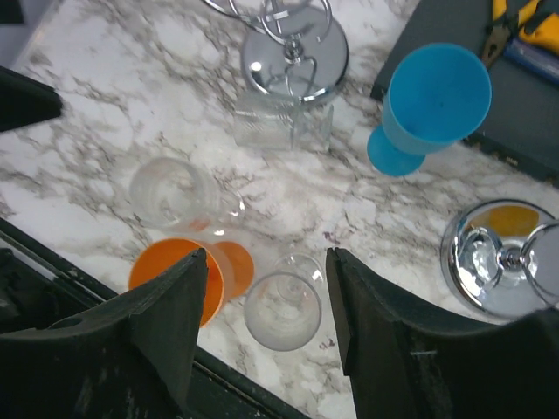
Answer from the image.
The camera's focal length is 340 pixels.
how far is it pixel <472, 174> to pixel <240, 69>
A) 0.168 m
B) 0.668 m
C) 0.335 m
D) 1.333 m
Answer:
C)
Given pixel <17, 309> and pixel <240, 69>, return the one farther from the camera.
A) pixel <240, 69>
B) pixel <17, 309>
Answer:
A)
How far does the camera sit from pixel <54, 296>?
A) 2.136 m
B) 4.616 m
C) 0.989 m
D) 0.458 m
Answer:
D)
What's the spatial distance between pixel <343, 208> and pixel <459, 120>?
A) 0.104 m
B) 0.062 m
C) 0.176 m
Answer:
C)
